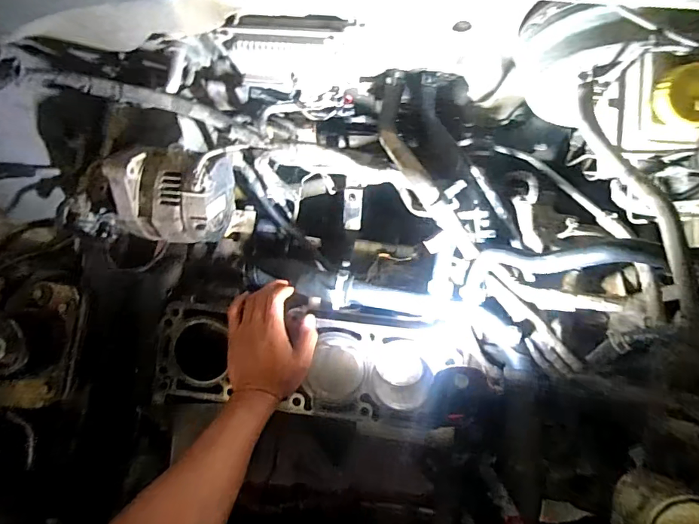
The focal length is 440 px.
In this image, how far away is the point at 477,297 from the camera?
0.624 meters

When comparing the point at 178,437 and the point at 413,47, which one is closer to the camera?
the point at 413,47

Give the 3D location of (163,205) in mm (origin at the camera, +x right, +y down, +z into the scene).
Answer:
(-247, -76, 575)

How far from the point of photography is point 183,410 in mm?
662

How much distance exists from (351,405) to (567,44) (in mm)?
520

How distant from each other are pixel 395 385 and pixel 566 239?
33.0cm

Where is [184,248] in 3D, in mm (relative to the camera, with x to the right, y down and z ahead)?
(-258, -24, 686)

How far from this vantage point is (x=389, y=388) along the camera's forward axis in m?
0.664

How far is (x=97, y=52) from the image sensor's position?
61.0 cm

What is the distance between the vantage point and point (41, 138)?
560mm

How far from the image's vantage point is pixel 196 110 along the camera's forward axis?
589 millimetres

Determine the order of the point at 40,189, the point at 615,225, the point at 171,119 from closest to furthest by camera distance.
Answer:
1. the point at 615,225
2. the point at 40,189
3. the point at 171,119

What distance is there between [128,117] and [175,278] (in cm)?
27.1

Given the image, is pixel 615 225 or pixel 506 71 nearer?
pixel 615 225

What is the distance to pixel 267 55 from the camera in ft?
1.861

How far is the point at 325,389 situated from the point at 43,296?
0.413 meters

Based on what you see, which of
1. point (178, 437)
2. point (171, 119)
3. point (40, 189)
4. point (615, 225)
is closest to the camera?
point (615, 225)

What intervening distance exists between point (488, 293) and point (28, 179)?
62.5cm

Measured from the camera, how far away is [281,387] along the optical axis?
573 millimetres

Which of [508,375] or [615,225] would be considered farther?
[508,375]

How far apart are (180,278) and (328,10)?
0.427 metres

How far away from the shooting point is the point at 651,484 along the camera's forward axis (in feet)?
1.521

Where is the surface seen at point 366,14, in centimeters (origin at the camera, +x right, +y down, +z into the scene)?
(2.2, -32.6, 54.5)
